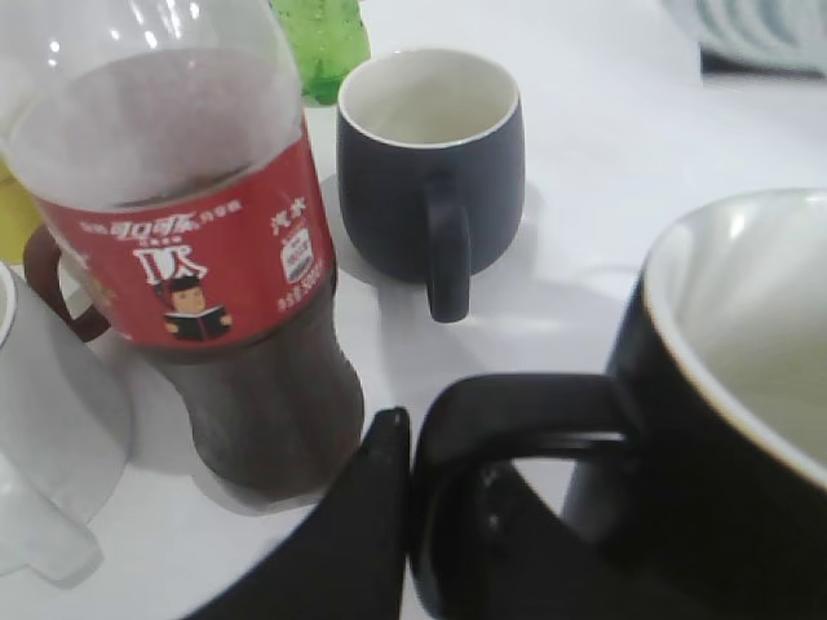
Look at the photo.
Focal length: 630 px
In reality, the black cup @ (401, 113) is 3.4 inches wide.
The camera is separated from the black cup @ (401, 113) by 12.6 inches.
